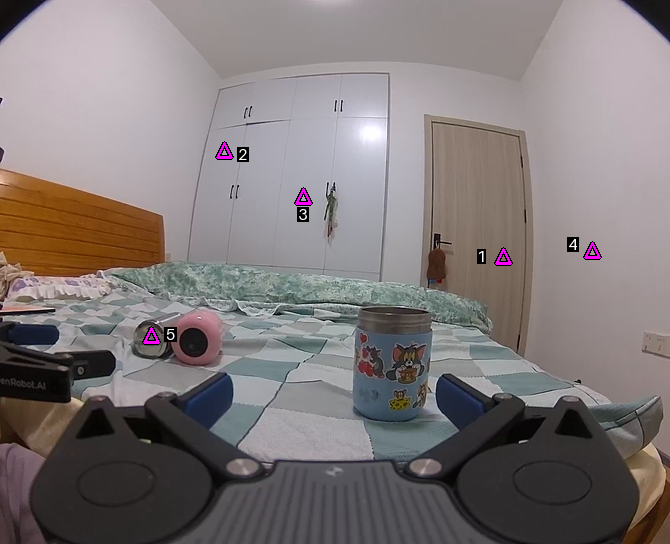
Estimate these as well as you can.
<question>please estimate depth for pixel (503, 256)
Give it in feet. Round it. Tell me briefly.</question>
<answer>The depth of pixel (503, 256) is 7 ft.</answer>
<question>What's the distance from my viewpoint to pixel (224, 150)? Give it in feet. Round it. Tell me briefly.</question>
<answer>The scene depth at pixel (224, 150) is 8 ft.</answer>
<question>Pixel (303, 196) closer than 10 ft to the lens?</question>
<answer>yes</answer>
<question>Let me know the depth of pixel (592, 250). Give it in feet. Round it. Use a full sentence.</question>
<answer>In this image, the depth of pixel (592, 250) is roughly 4 ft.</answer>
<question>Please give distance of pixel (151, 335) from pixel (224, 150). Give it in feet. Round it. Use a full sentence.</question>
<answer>Measured point to point, pixel (151, 335) and pixel (224, 150) are 9 ft apart.</answer>
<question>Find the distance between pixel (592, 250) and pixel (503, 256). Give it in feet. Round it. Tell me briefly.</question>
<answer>Pixel (592, 250) and pixel (503, 256) are 3 ft apart.</answer>
